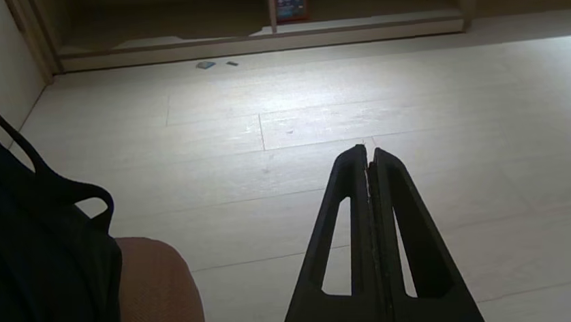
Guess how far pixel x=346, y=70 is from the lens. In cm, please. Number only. 161.7
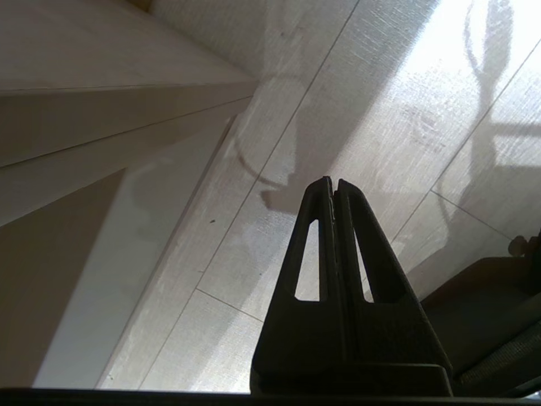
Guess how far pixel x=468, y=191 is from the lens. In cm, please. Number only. 44.9
